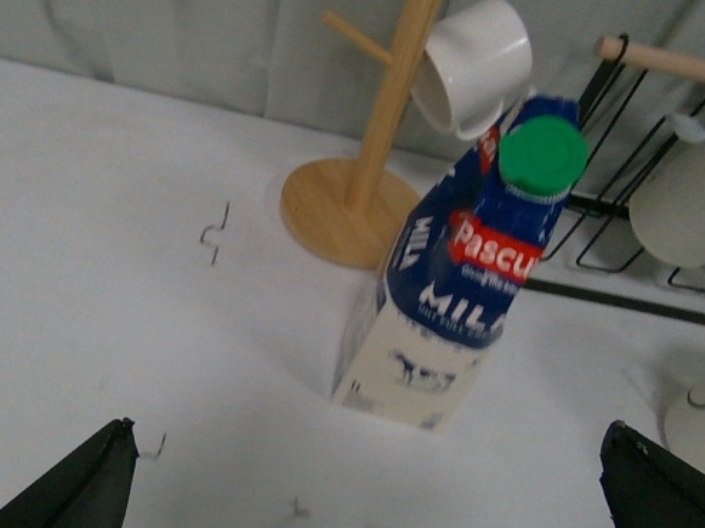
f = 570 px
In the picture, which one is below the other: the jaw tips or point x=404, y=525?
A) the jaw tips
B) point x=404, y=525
B) point x=404, y=525
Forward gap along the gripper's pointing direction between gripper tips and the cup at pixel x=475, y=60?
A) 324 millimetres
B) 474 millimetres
A) 324 millimetres
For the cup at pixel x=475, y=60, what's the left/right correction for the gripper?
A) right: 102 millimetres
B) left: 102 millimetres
A) right: 102 millimetres
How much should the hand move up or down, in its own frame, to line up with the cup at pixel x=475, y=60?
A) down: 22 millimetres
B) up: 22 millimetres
B) up: 22 millimetres
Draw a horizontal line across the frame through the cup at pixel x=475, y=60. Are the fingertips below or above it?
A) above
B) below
B) below
